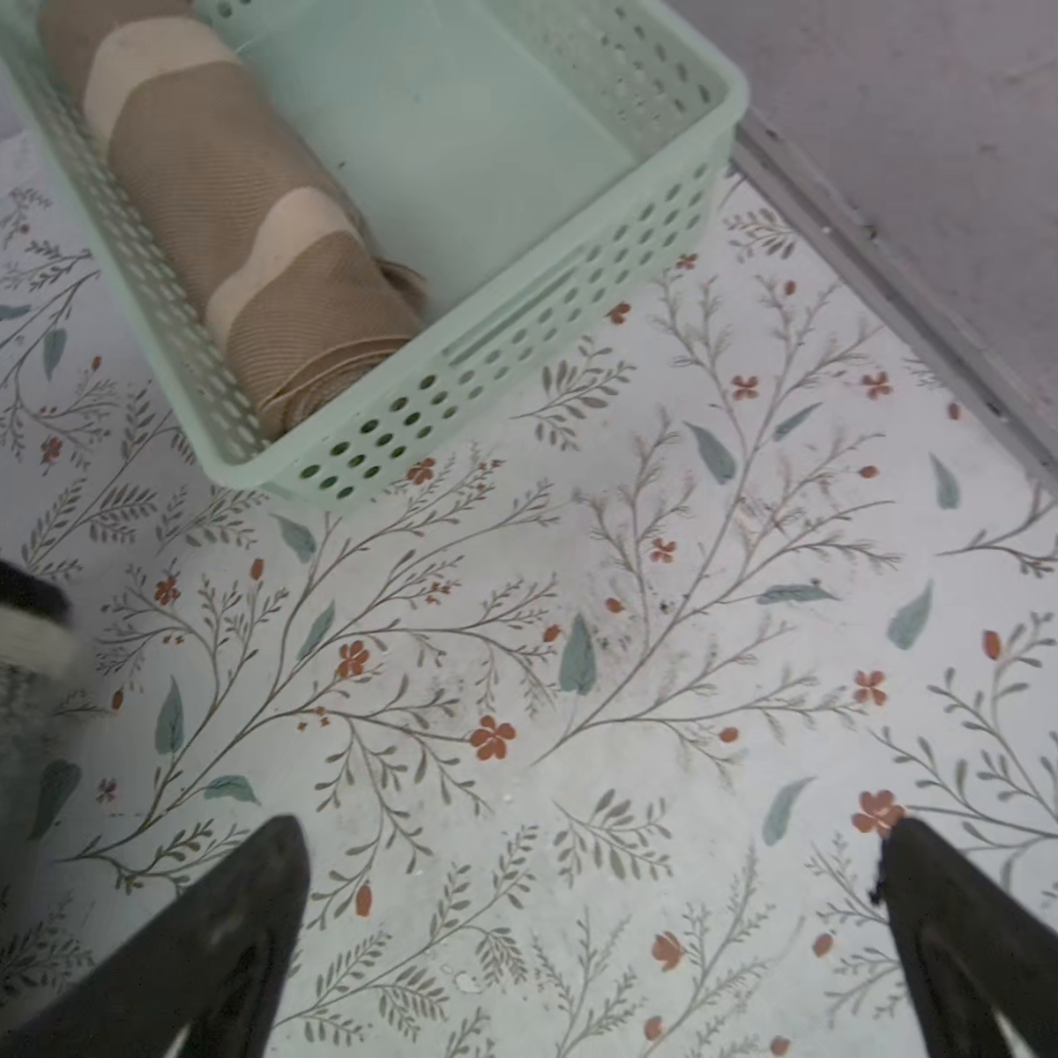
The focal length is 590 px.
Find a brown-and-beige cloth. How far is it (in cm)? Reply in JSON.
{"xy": [307, 310], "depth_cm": 24.1}
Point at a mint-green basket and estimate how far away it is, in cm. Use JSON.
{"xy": [518, 130], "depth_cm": 35.0}
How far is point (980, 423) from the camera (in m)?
0.275
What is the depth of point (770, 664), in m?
0.257
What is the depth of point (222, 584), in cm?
29.5
